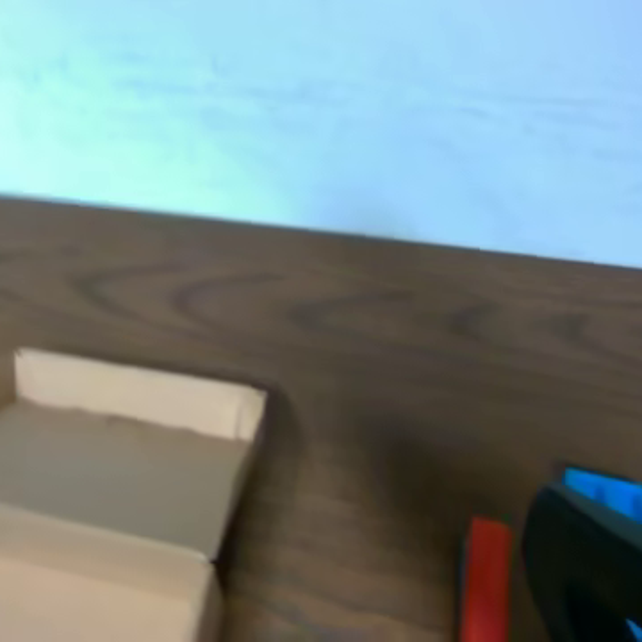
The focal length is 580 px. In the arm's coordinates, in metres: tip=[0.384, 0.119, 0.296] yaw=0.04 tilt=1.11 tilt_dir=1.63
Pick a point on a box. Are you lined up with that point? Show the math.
Box: at (118, 478)
Where the gripper would land if lowered vertically: below the picture
Gap right in the picture ≈ -0.091 m
Gap up in the picture ≈ 0.115 m
Picture right, in the arm's axes = (cos(yaw), sin(yaw)) = (cos(0.04), sin(0.04)) = (0.999, 0.040)
Picture up, in the arm's axes = (-sin(yaw), cos(yaw)) = (-0.040, 0.999)
Move = gap right × picture right + gap up × picture up = -0.091 × (0.999, 0.040) + 0.115 × (-0.040, 0.999) = (-0.096, 0.111) m
New position = tip + move = (0.384, 0.119) + (-0.096, 0.111) = (0.288, 0.230) m
Length of the move = √((-0.096)² + 0.111²) = 0.147 m
Lined up (within 0.02 m)? 0.147 ≥ 0.02, so no
